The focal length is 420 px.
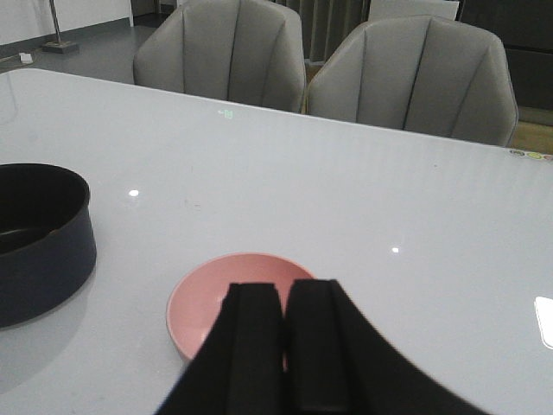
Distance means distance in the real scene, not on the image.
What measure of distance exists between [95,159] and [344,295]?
655 millimetres

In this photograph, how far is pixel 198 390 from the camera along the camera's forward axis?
72 millimetres

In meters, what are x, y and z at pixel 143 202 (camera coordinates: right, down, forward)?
(-0.176, 0.007, 0.577)

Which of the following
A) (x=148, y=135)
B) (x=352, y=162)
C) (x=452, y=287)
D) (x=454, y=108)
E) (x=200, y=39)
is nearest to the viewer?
(x=452, y=287)

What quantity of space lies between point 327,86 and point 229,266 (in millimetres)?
746

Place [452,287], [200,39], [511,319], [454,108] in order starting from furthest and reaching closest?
[200,39]
[454,108]
[452,287]
[511,319]

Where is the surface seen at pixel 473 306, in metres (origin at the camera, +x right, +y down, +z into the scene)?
(0.207, 0.113, 0.445)

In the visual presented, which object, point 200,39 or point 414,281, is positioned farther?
point 200,39

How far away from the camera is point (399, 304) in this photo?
0.442 meters

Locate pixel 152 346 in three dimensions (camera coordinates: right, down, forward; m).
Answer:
(-0.109, 0.133, 0.383)

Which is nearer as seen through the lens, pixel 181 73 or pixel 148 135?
pixel 148 135

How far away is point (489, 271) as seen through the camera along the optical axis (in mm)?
494

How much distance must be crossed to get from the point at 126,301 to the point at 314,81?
2.535ft

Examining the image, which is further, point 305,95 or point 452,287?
point 305,95

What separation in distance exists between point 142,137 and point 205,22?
54.9 centimetres

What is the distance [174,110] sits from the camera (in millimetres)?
877

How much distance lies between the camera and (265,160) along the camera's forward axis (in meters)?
0.704

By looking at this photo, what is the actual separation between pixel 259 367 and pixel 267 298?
24 mm

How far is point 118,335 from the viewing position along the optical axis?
0.391 metres

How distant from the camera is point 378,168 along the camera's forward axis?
0.700 meters

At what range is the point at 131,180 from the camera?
62.9 cm

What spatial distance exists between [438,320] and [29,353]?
37.9 centimetres

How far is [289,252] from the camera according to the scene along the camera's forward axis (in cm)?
50.5
